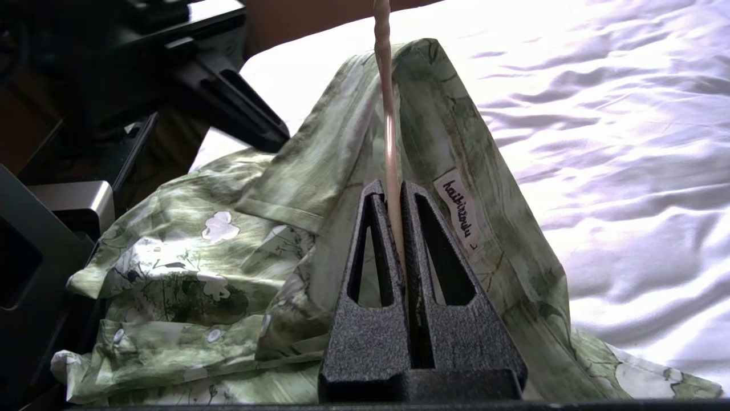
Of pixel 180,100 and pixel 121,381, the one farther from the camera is pixel 121,381.
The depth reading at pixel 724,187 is 292 millimeters.
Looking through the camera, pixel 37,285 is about 368 millimeters away.
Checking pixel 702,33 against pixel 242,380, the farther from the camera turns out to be pixel 702,33.
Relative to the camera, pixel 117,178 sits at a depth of 523 millimeters.
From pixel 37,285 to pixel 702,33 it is 780 millimeters.
